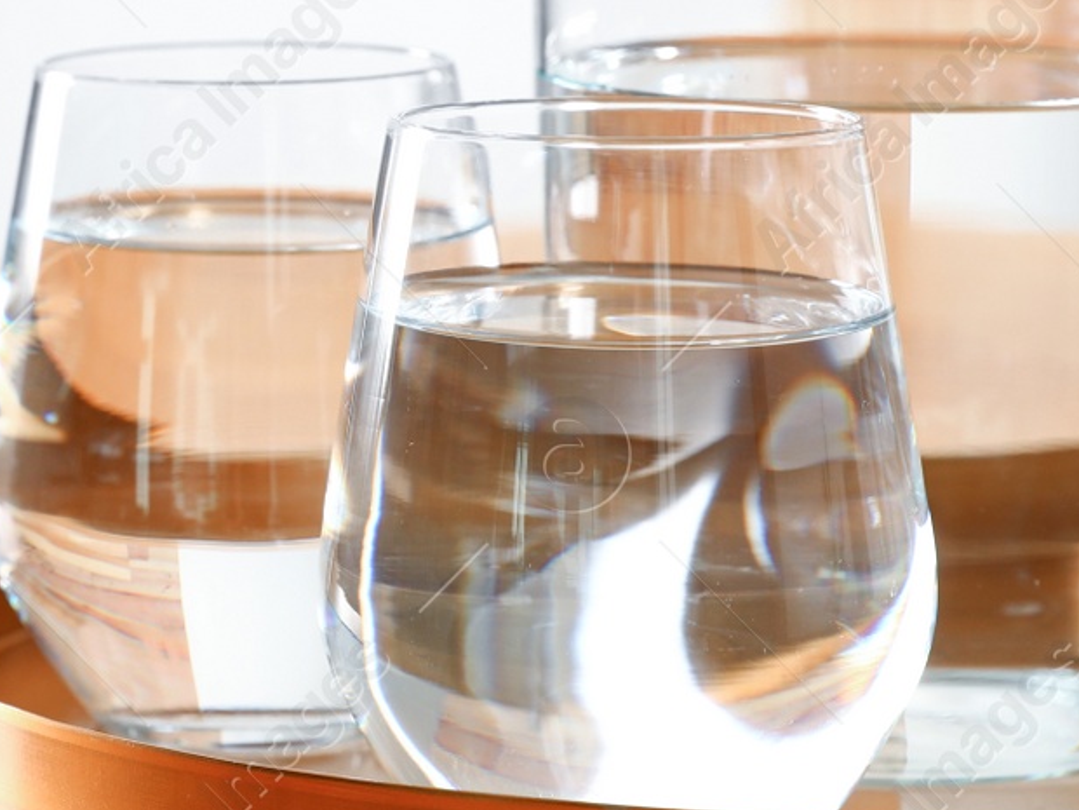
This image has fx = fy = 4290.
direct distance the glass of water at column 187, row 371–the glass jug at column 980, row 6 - 147 mm
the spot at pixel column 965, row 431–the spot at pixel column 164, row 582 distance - 132 mm
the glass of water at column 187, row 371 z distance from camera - 696 mm
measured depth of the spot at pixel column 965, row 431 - 698 mm
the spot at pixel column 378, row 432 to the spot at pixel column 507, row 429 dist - 24 mm
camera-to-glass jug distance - 717 mm
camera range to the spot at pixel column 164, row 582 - 694 mm
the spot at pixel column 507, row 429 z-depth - 633 mm
